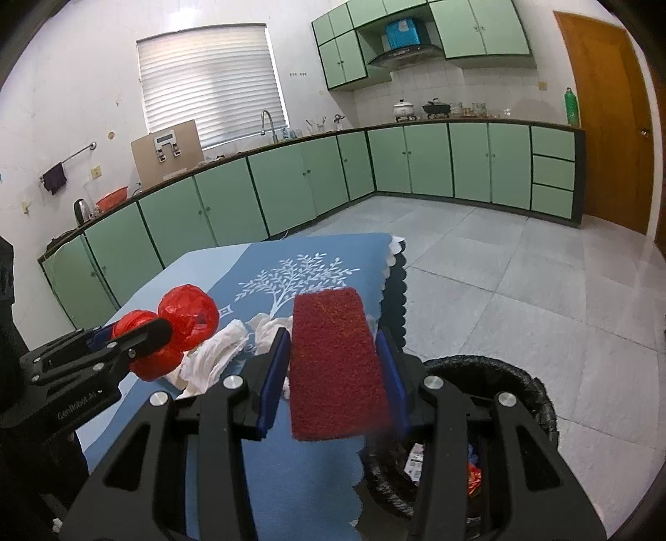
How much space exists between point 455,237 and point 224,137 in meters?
2.108

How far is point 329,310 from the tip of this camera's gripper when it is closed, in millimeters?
17

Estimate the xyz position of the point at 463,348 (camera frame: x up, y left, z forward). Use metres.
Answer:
(-0.269, -0.459, 0.792)

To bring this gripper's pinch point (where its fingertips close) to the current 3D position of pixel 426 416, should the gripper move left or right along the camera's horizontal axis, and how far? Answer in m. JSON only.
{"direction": "right", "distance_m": 0.026}

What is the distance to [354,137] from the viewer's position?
2.298 m

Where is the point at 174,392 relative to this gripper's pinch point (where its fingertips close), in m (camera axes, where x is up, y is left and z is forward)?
(-0.107, 0.193, 0.108)

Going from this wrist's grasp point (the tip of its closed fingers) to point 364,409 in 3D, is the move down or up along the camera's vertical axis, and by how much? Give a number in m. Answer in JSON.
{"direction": "down", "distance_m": 0.018}

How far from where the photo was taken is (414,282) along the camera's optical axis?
1200 mm

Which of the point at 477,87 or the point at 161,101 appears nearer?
the point at 161,101

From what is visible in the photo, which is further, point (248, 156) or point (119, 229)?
point (248, 156)

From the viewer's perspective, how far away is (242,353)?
28.3cm

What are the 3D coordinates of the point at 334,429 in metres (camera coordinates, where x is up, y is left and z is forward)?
(-0.062, 0.000, 0.087)

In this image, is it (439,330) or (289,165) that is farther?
(289,165)

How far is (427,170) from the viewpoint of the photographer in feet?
6.903

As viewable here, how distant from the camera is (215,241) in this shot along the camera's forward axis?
1709mm

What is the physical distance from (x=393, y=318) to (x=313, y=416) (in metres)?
0.564

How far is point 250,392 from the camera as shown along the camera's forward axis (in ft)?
0.240

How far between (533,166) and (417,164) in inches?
42.81

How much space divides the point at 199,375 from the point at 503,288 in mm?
1207

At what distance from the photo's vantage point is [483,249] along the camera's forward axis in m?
1.315

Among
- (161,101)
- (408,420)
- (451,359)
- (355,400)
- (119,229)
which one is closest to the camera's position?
(408,420)

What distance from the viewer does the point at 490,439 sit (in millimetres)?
53

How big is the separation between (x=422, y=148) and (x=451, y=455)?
2.415m

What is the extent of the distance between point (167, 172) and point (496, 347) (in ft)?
7.229

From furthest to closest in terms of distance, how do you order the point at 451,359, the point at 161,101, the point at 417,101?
the point at 417,101 → the point at 161,101 → the point at 451,359

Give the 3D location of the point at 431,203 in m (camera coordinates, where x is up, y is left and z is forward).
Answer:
(0.640, -0.892, 2.174)

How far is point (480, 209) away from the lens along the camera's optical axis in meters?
1.849
